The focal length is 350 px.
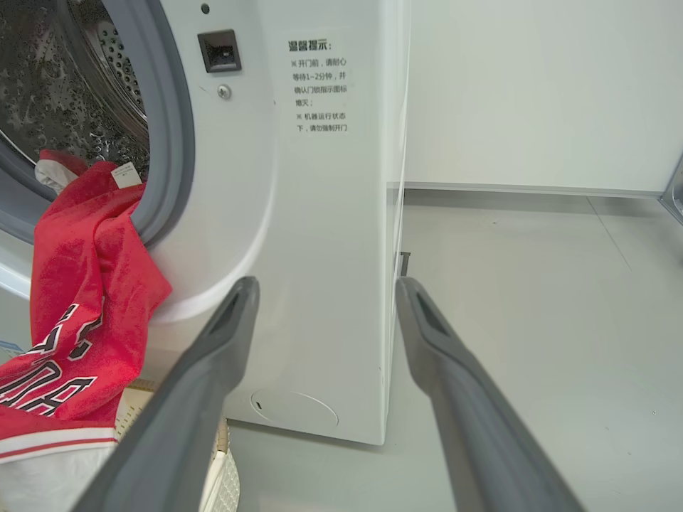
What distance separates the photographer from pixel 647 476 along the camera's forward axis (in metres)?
0.425

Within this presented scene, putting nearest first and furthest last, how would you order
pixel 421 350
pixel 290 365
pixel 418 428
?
pixel 421 350, pixel 290 365, pixel 418 428

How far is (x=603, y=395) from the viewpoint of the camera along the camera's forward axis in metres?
0.517

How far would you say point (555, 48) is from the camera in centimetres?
67.5

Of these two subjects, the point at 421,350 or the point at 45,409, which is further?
the point at 45,409

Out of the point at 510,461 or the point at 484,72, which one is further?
the point at 484,72

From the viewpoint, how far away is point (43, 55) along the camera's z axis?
509 mm

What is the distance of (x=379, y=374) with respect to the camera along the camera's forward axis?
0.345 meters

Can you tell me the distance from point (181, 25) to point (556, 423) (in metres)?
0.603

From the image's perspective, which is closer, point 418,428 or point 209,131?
point 209,131

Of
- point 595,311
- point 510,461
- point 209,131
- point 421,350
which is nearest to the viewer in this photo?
point 510,461

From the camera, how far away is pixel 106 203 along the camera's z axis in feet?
1.123

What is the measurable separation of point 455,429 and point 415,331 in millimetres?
32

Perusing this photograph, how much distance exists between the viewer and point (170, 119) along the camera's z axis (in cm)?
22.7

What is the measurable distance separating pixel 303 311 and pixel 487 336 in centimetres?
43.0

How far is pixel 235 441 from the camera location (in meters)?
0.472

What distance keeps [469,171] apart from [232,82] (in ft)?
2.415

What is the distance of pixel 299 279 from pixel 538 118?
705 mm

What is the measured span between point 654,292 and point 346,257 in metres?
0.719

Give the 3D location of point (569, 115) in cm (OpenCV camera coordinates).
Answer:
(44.9, -27.8, 73.9)

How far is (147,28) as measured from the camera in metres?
0.196

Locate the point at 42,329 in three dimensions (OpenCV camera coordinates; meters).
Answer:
(-0.295, 0.072, 0.313)

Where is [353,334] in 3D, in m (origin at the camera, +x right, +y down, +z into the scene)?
(0.010, 0.069, 0.311)
